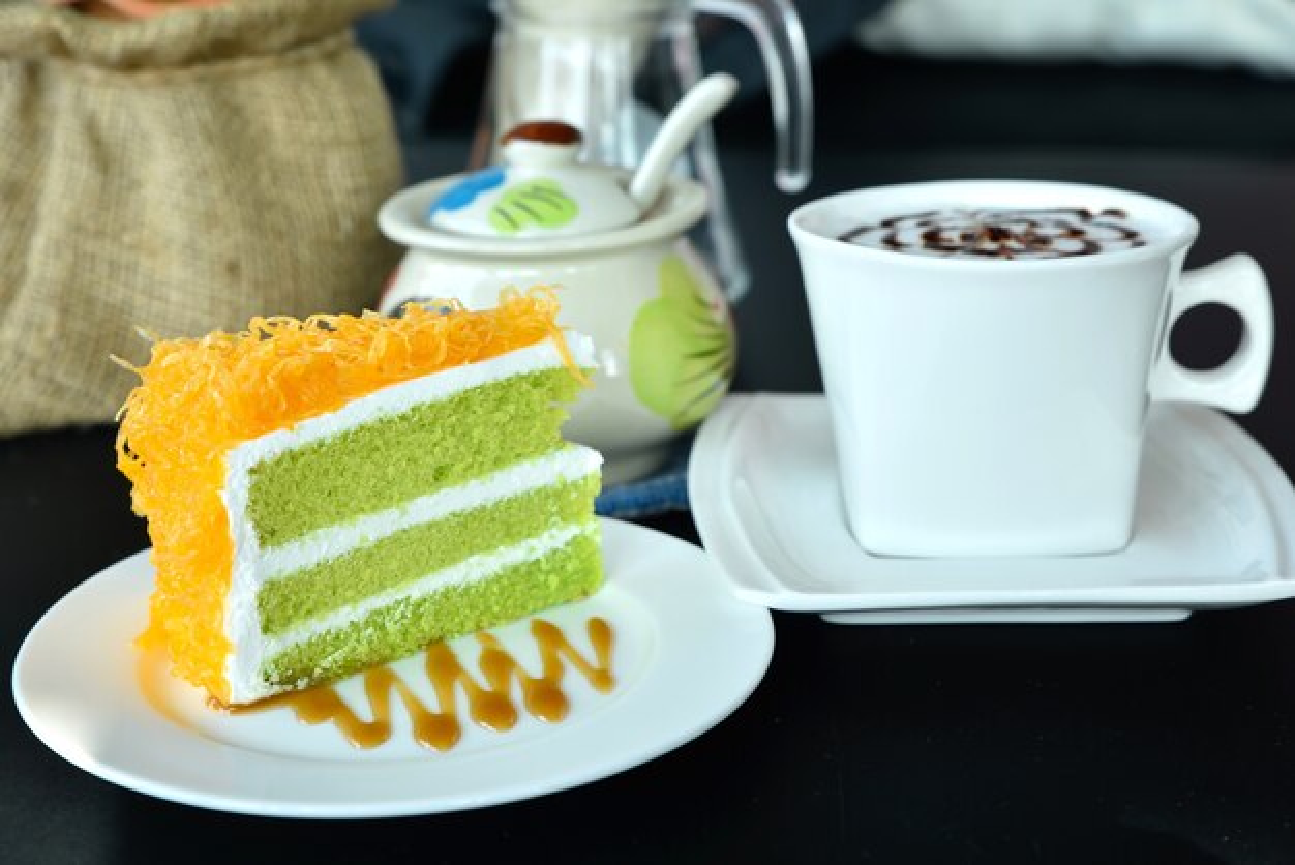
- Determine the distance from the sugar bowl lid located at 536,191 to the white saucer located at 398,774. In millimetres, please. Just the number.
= 209
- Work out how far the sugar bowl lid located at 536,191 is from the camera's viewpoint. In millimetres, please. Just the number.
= 743
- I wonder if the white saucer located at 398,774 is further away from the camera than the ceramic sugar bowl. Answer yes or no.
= No.
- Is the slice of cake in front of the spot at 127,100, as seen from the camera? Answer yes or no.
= Yes.
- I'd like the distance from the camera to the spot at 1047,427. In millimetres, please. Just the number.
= 675
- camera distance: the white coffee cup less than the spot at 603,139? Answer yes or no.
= Yes.
